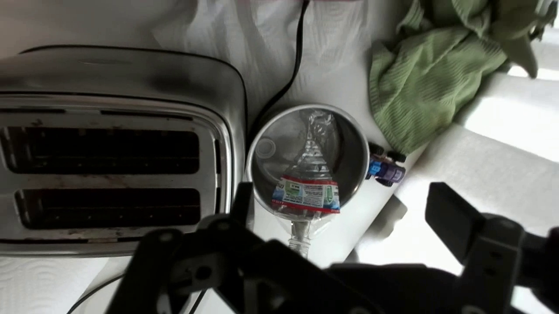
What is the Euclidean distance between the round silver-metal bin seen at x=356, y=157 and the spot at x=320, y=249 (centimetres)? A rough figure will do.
about 21 cm
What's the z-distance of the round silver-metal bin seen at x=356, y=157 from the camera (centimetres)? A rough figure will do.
about 43 cm
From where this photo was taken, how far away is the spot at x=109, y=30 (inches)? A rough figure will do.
about 15 in
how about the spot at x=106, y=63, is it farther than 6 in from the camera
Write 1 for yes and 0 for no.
1
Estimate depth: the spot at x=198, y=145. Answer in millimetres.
about 271 mm
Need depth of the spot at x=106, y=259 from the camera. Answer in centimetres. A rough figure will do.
about 48 cm
